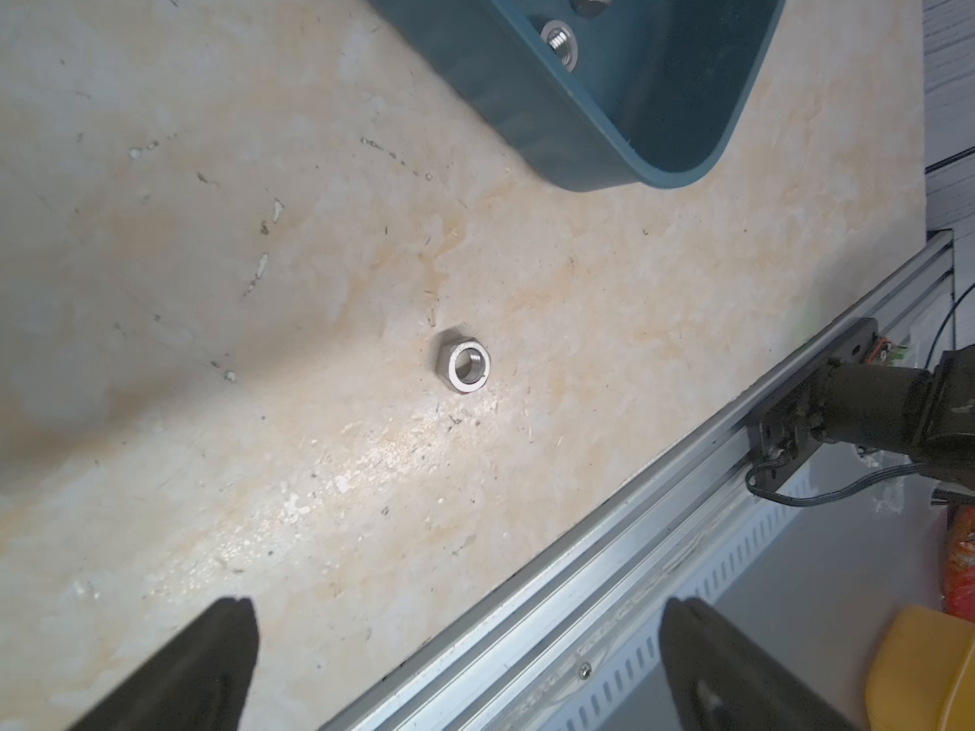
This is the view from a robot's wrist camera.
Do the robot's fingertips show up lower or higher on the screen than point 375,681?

The robot's fingertips are higher in the picture.

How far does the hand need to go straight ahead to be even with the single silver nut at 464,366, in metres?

It's 0.133 metres.

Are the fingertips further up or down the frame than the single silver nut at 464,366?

The fingertips are further down in the frame.

